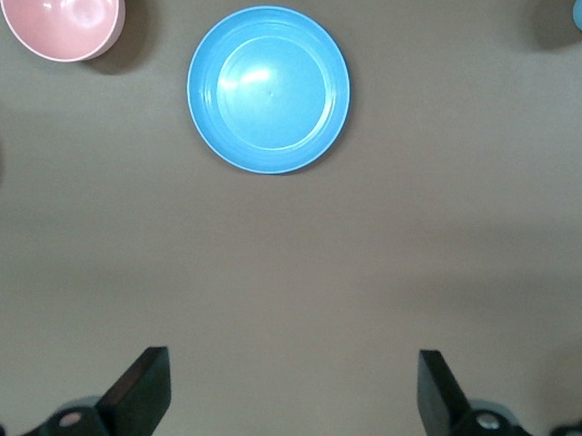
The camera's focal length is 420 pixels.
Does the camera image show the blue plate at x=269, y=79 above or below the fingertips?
The blue plate at x=269, y=79 appears above the fingertips in the camera image.
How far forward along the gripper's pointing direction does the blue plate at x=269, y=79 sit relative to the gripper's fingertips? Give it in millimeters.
Roughly 386 millimeters ahead of the tips.
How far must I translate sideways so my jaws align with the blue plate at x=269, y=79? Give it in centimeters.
I'd say 5.6 centimeters left.
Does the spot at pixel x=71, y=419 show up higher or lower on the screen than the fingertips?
In the 2D image, the spot at pixel x=71, y=419 appears lower than the fingertips.
